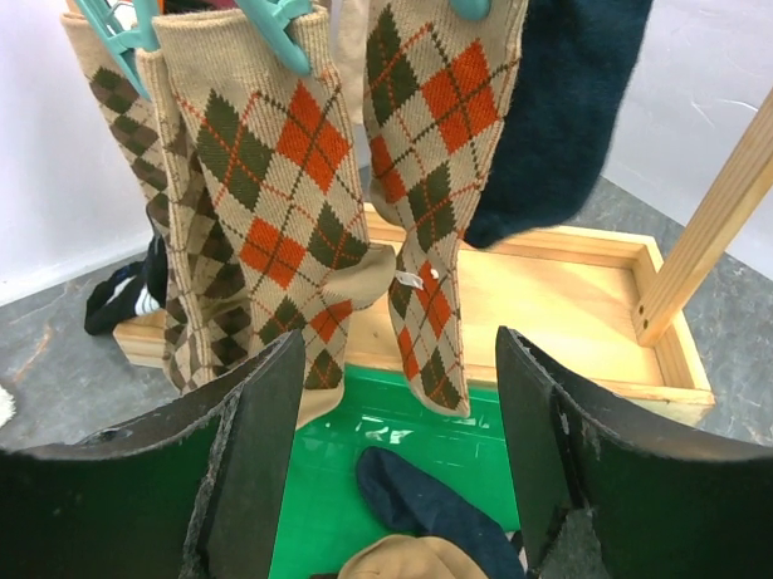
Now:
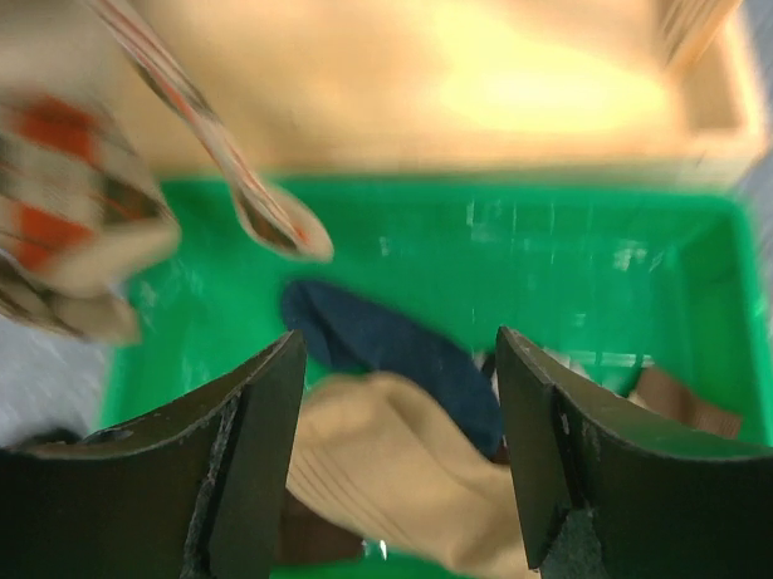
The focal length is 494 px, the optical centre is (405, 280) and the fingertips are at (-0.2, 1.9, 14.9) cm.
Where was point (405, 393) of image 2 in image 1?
[452, 552]
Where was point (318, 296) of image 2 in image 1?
[388, 462]
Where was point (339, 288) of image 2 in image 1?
[405, 459]
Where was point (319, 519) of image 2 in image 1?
out of view
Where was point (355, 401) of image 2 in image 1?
[411, 549]
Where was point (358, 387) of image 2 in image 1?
[414, 539]
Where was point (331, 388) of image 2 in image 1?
[394, 538]
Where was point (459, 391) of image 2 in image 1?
[494, 559]
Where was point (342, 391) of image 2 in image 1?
[401, 540]
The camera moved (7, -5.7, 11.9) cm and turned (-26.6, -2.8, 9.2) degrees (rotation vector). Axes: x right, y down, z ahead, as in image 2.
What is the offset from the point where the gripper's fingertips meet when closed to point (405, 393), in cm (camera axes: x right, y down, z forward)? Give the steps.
Same point in image 1: (452, 552)
Lens distortion: small
Without the rotation = (452, 552) rotated by (26.6, 2.8, -9.2) degrees = (490, 290)
Disparity in y = 290 - 393 = -103 px
Pixels from centre = 290 - 280 = 10 px
Depth = (focal length * move down - pixels from centre * move ahead) / disparity = (494 * (-5.7) - 10 * 11.9) / (-103) = (-2815.8 - 119) / (-103) = -2934.8 / (-103) = 28.5 cm
Right of the camera = (x - centre x) * depth / focal length = (405 - 405) * 28.5 / 494 = 0.0 cm
Down from the camera = (y - centre y) * depth / focal length = (393 - 280) * 28.5 / 494 = 6.5 cm
Offset = (right, down, depth) - fingertips = (0.0, 6.5, 28.5) - (-0.2, 1.9, 14.9) = (0.2, 4.6, 13.6) cm
Would the fingertips close on that exact spot? no
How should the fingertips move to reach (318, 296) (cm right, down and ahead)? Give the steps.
Same point in image 1: (388, 462)
Lens distortion: small
Without the rotation = (388, 462) rotated by (26.6, 2.8, -9.2) degrees = (422, 224)
Disparity in x = 422 - 318 = 104 px
Pixels from centre = 422 - 405 = 17 px
Depth = (focal length * move right - pixels from centre * move ahead) / disparity = (494 * 7 - 17 * 11.9) / 104 = (3458 - 202.3) / 104 = 3255.7 / 104 = 31.3 cm
Right of the camera = (x - centre x) * depth / focal length = (318 - 405) * 31.3 / 494 = -5.5 cm
Down from the camera = (y - centre y) * depth / focal length = (296 - 280) * 31.3 / 494 = 1.0 cm
Offset = (right, down, depth) - fingertips = (-5.5, 1.0, 31.3) - (-0.2, 1.9, 14.9) = (-5.3, -0.9, 16.4) cm
Would the fingertips close on that exact spot? no
